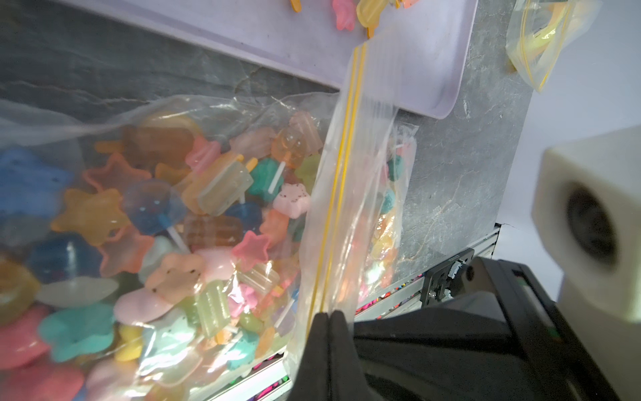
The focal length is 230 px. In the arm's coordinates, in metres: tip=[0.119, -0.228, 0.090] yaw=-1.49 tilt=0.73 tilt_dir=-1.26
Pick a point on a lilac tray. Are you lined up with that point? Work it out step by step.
Lilac tray: pixel (257, 31)
Going straight down, the gripper lands at: (268, 271)
Gap right in the image ≈ 0.016 m (as if seen from straight overhead; perspective puts the point's pixel left of the landing spot)
Gap up in the image ≈ 0.118 m
Image right, in the arm's axes = (cos(yaw), sin(yaw)) = (cos(-1.49), sin(-1.49)) = (0.081, -0.997)
Image up, in the arm's axes = (-sin(yaw), cos(yaw)) = (0.997, 0.081)
Move = gap right · image right + gap up · image up = 0.016 · (0.081, -0.997) + 0.118 · (0.997, 0.081) = (0.119, -0.006) m
Goal = tip + move = (0.119, -0.228) + (0.119, -0.006) = (0.238, -0.234) m
Length of the move = √(0.119² + (-0.006)²) = 0.119 m
Lined up (within 0.02 m)? 0.119 ≥ 0.02, so no
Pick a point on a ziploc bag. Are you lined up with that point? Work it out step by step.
Ziploc bag: pixel (546, 24)
Going straight down, the gripper lands at: (268, 271)
Gap right in the image ≈ 0.398 m
Gap up in the image ≈ 0.186 m
Image right, in the arm's axes = (cos(yaw), sin(yaw)) = (cos(-1.49), sin(-1.49)) = (0.081, -0.997)
Image up, in the arm's axes = (-sin(yaw), cos(yaw)) = (0.997, 0.081)
Move = gap right · image right + gap up · image up = 0.398 · (0.081, -0.997) + 0.186 · (0.997, 0.081) = (0.218, -0.382) m
Goal = tip + move = (0.119, -0.228) + (0.218, -0.382) = (0.337, -0.610) m
Length of the move = √(0.218² + (-0.382)²) = 0.440 m
Lined up (within 0.02 m)? 0.440 ≥ 0.02, so no
